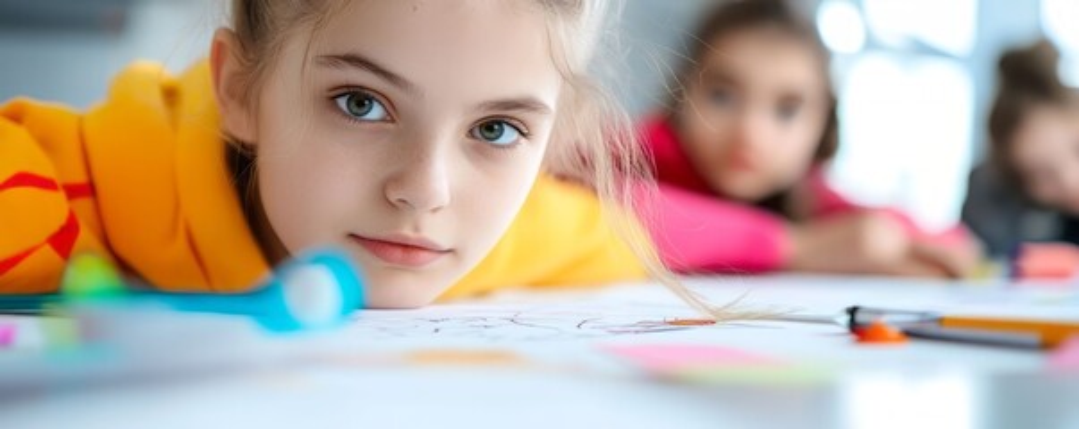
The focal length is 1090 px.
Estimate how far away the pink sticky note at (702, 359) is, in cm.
37.7
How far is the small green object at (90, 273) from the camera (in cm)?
35.8
